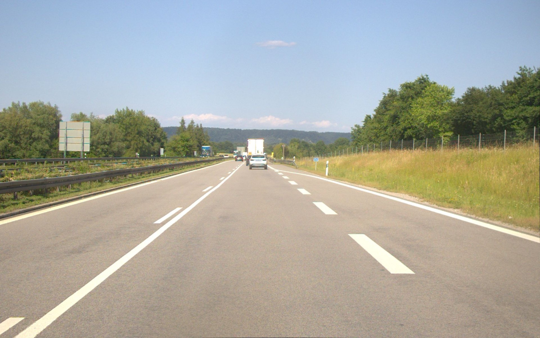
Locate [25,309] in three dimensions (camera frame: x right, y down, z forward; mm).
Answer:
(-2370, 1389, 9408)

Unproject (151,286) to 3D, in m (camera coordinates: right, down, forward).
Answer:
(-1.34, 1.37, 11.03)

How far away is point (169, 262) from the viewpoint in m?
13.3

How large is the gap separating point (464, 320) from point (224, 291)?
114 inches

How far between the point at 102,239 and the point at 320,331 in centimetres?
910

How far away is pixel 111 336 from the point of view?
8019 millimetres

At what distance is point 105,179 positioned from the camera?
41.5 m

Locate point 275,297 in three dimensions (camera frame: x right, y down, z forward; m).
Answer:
(0.07, 1.39, 10.23)

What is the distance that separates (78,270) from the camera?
494 inches

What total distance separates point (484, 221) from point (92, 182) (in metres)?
20.4

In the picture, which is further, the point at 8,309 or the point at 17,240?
the point at 17,240

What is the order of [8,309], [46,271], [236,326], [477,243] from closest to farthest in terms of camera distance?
[236,326]
[8,309]
[46,271]
[477,243]

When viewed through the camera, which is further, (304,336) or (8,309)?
(8,309)

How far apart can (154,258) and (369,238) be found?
4819mm

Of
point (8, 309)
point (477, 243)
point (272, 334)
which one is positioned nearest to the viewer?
point (272, 334)

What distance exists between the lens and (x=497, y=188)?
36.9m

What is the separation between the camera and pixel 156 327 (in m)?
8.42

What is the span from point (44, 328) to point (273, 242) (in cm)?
829

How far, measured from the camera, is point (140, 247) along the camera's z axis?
15.5 metres

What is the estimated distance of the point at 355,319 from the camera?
8.84 meters

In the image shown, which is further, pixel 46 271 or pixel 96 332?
pixel 46 271

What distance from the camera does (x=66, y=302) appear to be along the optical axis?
383 inches

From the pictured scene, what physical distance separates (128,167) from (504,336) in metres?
41.1
